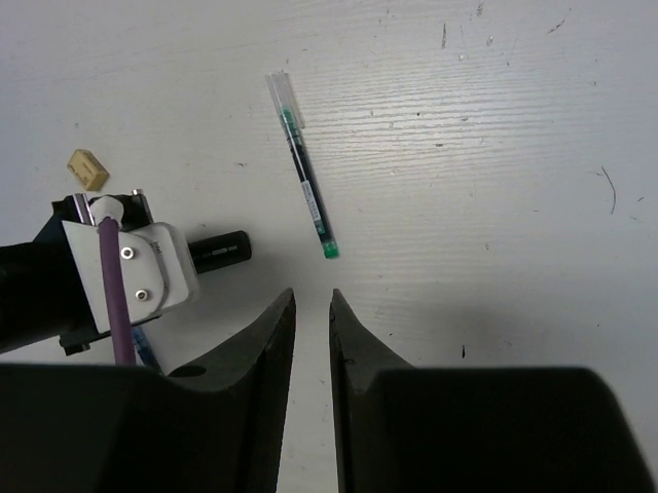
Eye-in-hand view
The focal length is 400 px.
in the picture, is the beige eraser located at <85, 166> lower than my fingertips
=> No.
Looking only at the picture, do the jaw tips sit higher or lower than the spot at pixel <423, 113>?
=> Lower.
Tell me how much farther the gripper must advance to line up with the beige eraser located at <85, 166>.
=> 20.1 cm.
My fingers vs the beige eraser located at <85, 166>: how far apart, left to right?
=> 21.3 cm to the left.
